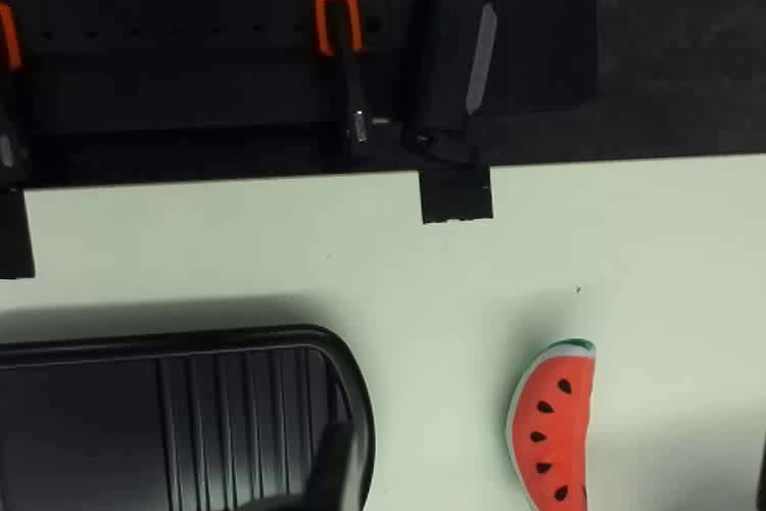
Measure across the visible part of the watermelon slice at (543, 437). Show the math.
Actual size: about 5.2 cm
Opposite edges: (507, 436), (586, 440)
Size in the image = sqrt((586 - 507)^2 + (440 - 436)^2) = 79 px
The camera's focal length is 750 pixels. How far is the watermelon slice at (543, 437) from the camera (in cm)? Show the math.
Depth = focal length * actual size / size in the image = 750 * 5.2 / 79 = 49.4 cm
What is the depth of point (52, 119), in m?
0.476
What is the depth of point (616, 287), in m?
0.541
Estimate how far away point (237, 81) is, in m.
0.497
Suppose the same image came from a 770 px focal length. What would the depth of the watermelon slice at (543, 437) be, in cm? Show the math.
Depth = focal length * actual size / size in the image = 770 * 5.2 / 79 = 50.7 cm
